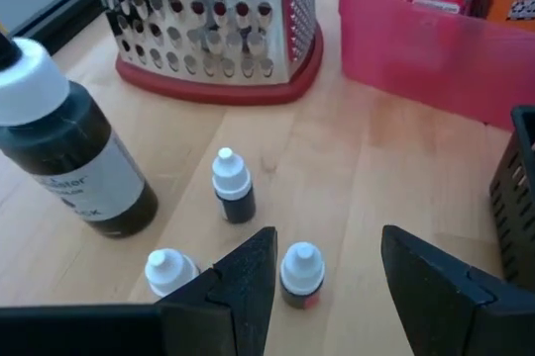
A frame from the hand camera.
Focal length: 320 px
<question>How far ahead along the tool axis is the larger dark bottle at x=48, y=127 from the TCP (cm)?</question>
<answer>1.1</answer>
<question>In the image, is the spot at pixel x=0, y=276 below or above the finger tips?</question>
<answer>below</answer>
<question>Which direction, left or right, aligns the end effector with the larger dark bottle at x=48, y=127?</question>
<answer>left</answer>
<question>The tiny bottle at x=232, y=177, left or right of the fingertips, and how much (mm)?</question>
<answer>left 39</answer>
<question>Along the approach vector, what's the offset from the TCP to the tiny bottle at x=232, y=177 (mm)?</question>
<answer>38</answer>
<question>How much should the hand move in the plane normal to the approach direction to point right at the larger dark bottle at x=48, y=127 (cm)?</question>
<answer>left 9.5, up 3.6</answer>
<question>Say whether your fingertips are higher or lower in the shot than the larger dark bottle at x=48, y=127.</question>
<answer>lower</answer>
